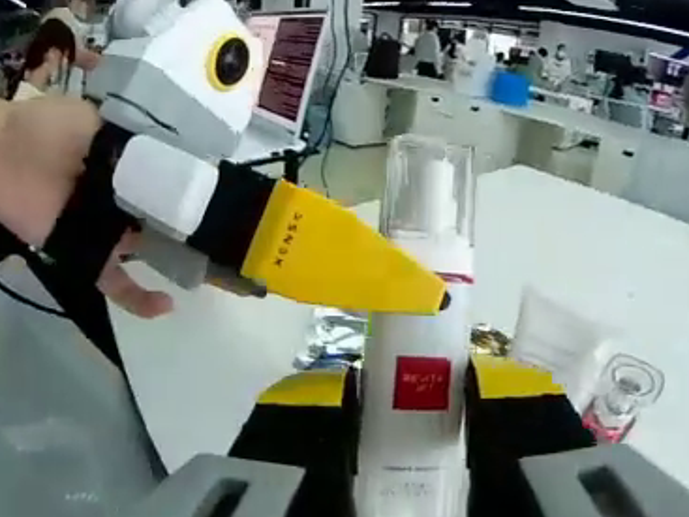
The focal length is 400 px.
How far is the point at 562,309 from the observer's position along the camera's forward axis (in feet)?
0.648

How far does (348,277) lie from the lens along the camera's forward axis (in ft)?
0.310

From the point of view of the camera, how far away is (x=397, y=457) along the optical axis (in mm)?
99

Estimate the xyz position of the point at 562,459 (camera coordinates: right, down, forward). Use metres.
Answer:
(0.037, 0.039, 0.058)

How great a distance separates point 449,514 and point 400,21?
5.753 metres

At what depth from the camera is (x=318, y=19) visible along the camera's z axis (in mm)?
579

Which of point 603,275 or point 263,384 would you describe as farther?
point 603,275

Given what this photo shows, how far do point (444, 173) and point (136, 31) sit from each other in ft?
0.483

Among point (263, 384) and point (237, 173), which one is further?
point (263, 384)

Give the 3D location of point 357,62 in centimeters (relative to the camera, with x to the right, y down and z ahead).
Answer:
(8.3, -186.4, 347.8)

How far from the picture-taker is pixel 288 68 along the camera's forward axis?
0.651m

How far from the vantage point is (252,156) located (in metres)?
0.622

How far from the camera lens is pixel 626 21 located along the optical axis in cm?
359.1

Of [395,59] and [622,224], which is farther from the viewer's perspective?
[395,59]

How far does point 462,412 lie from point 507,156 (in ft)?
9.690

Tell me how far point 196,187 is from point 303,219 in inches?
1.24

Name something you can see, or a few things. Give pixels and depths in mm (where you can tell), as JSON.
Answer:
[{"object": "white bottle", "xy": [417, 320], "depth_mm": 105}, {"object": "white tube", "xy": [554, 333], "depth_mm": 203}, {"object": "small clear bottle", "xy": [624, 395]}]

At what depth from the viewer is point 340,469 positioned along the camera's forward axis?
0.071m
